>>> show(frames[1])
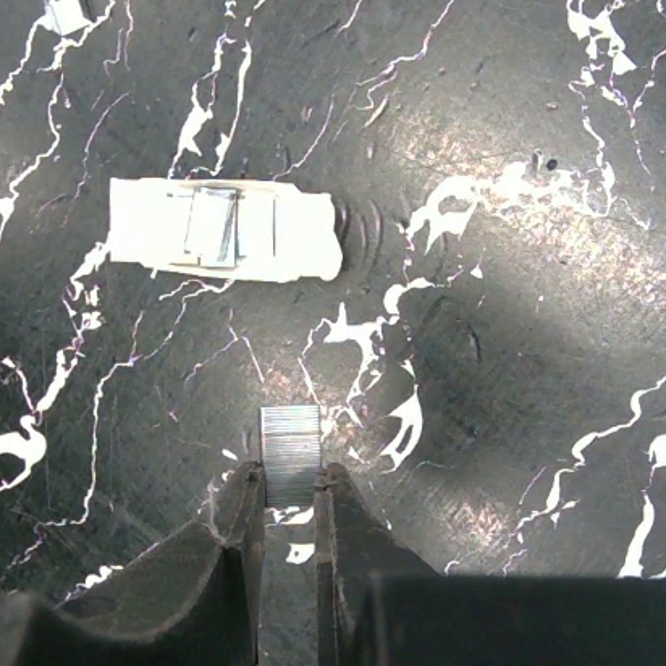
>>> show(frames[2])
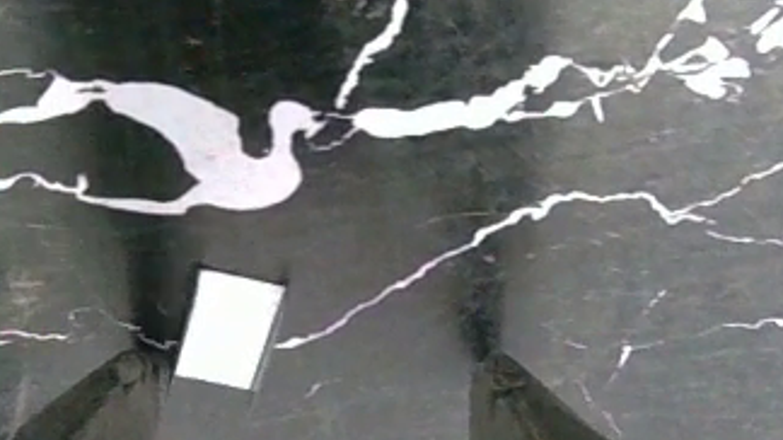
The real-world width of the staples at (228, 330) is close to 1.3cm.
